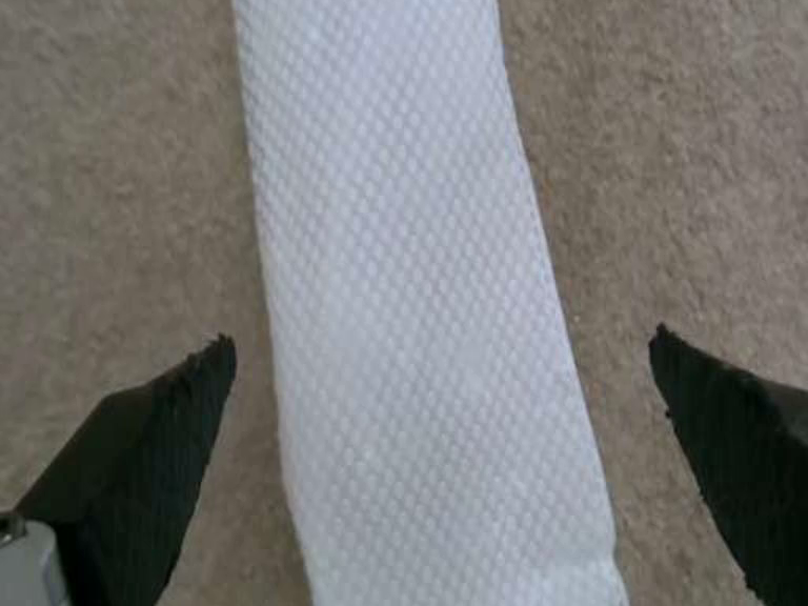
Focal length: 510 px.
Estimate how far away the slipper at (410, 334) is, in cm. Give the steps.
Actual size ≈ 9.8 cm
Endpoints: (274, 360), (560, 307)
Size in pixels = sqrt((560 - 274)^2 + (360 - 307)^2) = 291 px
Distance from the camera = focal length * actual size / size in pixels = 510 * 9.8 / 291 = 17.2 cm
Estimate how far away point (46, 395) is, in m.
0.164
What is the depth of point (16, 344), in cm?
16.2
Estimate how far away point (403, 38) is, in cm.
17.3
